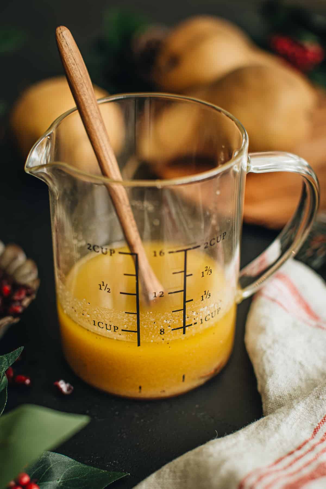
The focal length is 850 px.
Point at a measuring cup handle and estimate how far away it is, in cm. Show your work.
Pixel: (291, 229)
Endpoints: (241, 300), (298, 157)
Span in pixels = √((298 − 241)² + (300 − 157)²) = 154 px
Real span ≈ 7.9 cm
Depth = focal length × real span ÷ span in pixels = 850 × 7.9 ÷ 154 = 43.6 cm
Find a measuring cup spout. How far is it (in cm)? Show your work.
Pixel: (41, 159)
Endpoints: (39, 178), (43, 134)
Span in pixels = √((43 − 39)² + (178 − 134)²) = 44 px
Real span ≈ 2.0 cm
Depth = focal length × real span ÷ span in pixels = 850 × 2.0 ÷ 44 = 38.6 cm
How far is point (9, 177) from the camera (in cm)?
59.0
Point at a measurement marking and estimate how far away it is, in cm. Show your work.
Pixel: (138, 300)
Endpoints: (136, 253), (138, 345)
Span in pixels = √((138 − 136)² + (345 − 253)²) = 92 px
Real span ≈ 4.2 cm
Depth = focal length × real span ÷ span in pixels = 850 × 4.2 ÷ 92 = 38.8 cm
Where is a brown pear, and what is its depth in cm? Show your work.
Pixel: (203, 53)
Endpoints: (154, 66), (250, 41)
Span in pixels = √((250 − 154)² + (66 − 41)²) = 99 px
Real span ≈ 7.4 cm
Depth = focal length × real span ÷ span in pixels = 850 × 7.4 ÷ 99 = 63.5 cm
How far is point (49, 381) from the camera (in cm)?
43.4
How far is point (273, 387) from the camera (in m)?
0.408
